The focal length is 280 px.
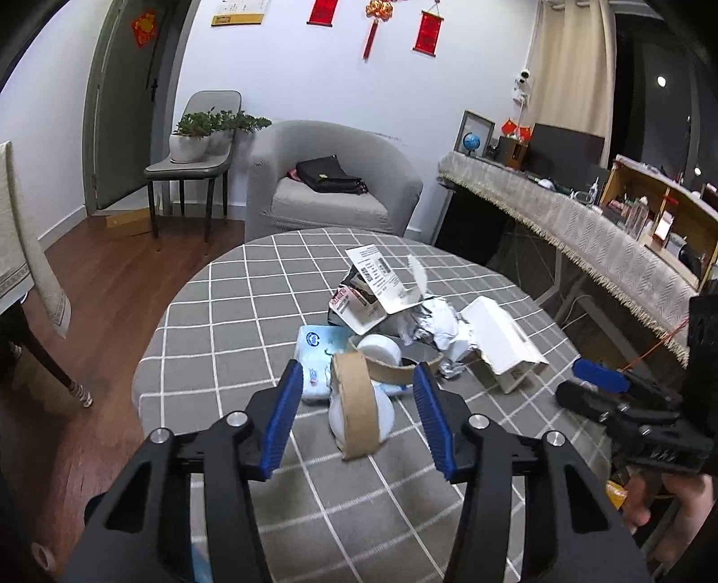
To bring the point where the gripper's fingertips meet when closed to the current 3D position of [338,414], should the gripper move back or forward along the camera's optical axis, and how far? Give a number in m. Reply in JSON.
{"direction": "forward", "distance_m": 0.019}

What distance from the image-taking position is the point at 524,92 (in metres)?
1.214

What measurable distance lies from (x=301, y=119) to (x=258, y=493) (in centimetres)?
167.0

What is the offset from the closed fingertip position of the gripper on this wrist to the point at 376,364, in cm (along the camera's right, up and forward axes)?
(1.3, -0.9, 4.3)

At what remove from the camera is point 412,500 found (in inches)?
5.08

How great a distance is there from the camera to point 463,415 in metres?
0.080

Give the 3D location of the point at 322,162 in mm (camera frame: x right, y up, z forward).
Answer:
(-180, 702, 1309)

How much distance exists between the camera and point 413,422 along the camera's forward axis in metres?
0.178

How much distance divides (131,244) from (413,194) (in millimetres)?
1486

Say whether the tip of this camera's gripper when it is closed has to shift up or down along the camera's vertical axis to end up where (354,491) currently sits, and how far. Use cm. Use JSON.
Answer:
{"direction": "down", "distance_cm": 7.6}

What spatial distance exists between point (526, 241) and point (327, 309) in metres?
1.581

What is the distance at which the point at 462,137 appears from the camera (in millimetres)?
1456

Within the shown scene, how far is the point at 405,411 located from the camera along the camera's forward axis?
0.603 ft

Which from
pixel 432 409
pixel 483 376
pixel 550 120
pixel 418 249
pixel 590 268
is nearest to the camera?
pixel 432 409

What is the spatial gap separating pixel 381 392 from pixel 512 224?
1.753 meters

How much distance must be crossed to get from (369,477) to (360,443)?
27mm

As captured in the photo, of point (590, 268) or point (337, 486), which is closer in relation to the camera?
point (337, 486)

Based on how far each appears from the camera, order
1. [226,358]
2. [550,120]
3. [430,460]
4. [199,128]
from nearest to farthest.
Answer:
[430,460], [226,358], [199,128], [550,120]

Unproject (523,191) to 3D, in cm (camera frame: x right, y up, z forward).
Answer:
(70.2, 44.6, 94.3)

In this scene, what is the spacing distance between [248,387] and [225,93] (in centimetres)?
165.9

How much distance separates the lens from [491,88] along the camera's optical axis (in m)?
1.252

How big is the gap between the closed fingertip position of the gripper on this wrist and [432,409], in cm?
5.1

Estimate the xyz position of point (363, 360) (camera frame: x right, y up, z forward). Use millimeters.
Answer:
(4, -36, 156)

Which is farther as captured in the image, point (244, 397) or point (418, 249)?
point (418, 249)

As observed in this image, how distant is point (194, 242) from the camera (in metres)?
1.279

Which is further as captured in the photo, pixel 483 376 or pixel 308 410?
pixel 483 376

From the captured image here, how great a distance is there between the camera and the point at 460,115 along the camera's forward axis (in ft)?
4.518
